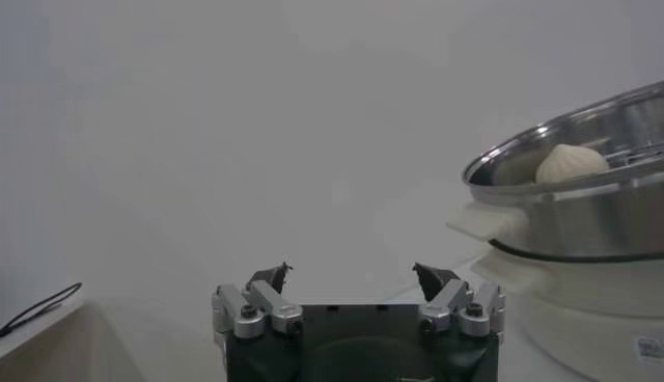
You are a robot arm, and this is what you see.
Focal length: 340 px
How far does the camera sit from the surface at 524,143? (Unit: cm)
That's 45.9 cm.
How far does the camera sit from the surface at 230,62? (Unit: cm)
That's 59.2 cm.
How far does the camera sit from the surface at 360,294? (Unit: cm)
That's 68.5 cm.
